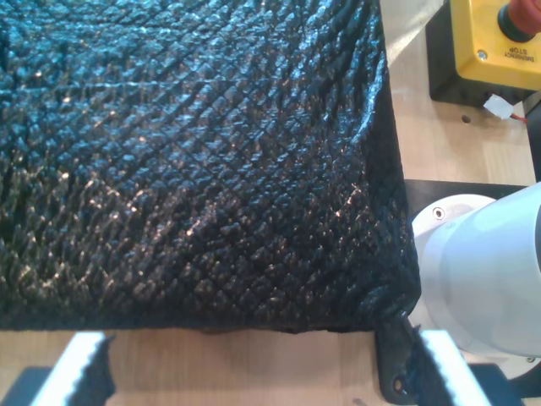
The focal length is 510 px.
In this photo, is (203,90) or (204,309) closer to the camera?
(204,309)

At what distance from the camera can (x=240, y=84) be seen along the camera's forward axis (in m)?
0.251

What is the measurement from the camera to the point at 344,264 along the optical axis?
23.2cm

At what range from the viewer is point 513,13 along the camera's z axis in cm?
34.4

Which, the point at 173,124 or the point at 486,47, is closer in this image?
the point at 173,124

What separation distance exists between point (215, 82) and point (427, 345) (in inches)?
6.72

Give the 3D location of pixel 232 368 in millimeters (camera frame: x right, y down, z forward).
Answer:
(-23, 94, 303)

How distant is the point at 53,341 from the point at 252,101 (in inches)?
6.70

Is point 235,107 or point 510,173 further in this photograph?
point 510,173

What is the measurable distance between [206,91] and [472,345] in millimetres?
200

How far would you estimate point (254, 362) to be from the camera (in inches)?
12.09

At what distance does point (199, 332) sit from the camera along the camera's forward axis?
304 mm

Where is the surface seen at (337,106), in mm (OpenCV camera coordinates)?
(34, -51, 263)

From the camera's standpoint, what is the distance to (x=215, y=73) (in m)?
0.250

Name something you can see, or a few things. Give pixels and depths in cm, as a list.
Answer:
- yellow emergency-stop box (494, 41): 34.9 cm

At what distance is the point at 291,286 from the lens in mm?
223

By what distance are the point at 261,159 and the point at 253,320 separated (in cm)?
7.2

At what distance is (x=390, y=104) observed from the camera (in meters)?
0.282
